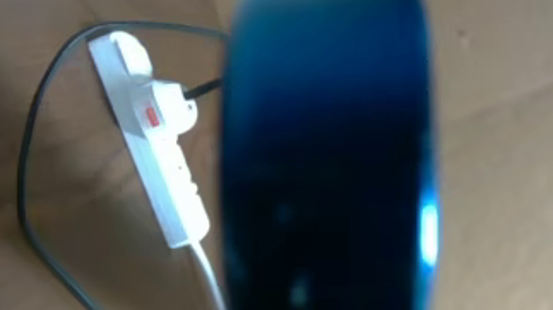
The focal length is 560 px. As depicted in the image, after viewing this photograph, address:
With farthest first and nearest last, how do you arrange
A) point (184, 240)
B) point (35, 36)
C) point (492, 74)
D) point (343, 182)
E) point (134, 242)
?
point (492, 74) > point (184, 240) > point (134, 242) > point (35, 36) > point (343, 182)

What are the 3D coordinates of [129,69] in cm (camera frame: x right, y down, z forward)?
(-13.2, -7.7, 53.1)

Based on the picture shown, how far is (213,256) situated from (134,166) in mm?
153

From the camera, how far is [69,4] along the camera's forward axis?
1.748 ft

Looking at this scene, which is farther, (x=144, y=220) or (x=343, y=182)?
(x=144, y=220)

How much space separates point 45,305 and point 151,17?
42.0 cm

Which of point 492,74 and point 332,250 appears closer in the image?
point 332,250

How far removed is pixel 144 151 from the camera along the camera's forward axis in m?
0.534

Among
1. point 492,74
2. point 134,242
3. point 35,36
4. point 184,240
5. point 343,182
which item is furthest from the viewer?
point 492,74

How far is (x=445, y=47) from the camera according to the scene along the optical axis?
86.5cm

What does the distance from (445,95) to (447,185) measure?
0.487 ft

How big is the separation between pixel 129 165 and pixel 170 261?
98 millimetres

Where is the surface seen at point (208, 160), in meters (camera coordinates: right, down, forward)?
(-0.084, 0.007, 0.723)

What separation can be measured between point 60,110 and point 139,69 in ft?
0.332

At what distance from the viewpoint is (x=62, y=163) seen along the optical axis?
0.444 metres

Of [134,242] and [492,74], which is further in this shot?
[492,74]

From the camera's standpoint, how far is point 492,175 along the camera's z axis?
0.867 metres

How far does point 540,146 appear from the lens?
84.0 cm

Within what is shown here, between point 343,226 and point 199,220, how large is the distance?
528 mm

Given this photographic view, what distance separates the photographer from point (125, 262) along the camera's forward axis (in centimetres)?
47.3

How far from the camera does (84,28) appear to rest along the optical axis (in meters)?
0.544

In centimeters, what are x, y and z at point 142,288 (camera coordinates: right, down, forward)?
(-11.2, 11.4, 48.5)

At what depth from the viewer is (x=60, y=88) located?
476 millimetres
